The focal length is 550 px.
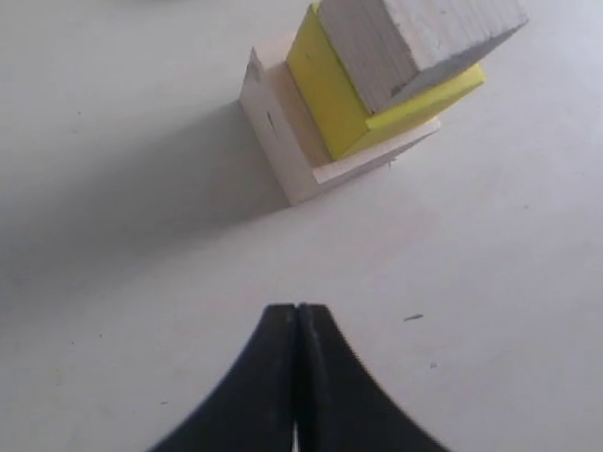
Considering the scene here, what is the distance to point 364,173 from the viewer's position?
1.210ft

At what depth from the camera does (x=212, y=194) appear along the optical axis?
13.70 inches

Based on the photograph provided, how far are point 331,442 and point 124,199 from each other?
29.2 cm

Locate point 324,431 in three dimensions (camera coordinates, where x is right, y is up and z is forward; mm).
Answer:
(3, -27, 74)

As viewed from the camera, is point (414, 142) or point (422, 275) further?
point (422, 275)

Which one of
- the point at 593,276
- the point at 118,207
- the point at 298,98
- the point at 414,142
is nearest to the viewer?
the point at 298,98

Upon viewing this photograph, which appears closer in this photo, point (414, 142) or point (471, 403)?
point (414, 142)

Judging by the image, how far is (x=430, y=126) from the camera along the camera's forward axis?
11.62 inches

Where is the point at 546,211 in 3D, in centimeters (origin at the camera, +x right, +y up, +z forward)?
(17.4, 1.1, 39.5)

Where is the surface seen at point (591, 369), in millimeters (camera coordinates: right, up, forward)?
(197, -98, 386)

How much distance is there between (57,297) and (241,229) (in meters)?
0.114

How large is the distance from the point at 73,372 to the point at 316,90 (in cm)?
21.0

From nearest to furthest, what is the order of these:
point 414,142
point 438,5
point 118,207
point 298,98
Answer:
point 438,5 < point 298,98 < point 414,142 < point 118,207

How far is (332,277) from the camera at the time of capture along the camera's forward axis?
35.7cm

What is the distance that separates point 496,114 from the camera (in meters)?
0.398

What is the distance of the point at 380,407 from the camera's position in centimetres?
8.0

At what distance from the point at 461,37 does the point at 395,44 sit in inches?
0.88

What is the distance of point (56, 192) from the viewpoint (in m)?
0.329

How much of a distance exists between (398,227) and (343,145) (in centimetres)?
12.6

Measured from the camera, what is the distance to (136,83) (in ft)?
1.140

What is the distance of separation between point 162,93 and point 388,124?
0.179m

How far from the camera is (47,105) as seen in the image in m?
0.334
